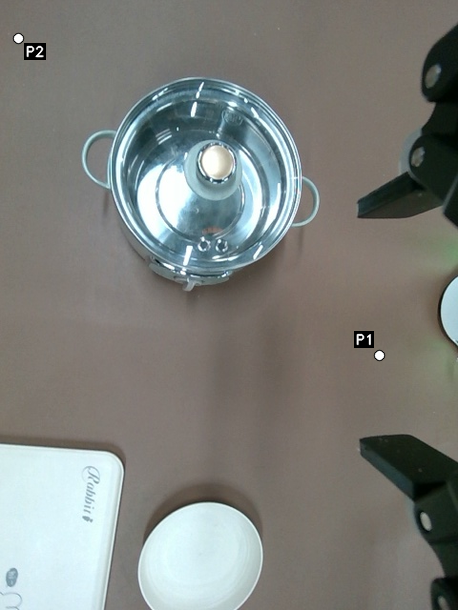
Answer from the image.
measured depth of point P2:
21 inches
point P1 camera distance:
26 inches
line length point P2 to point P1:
30 inches
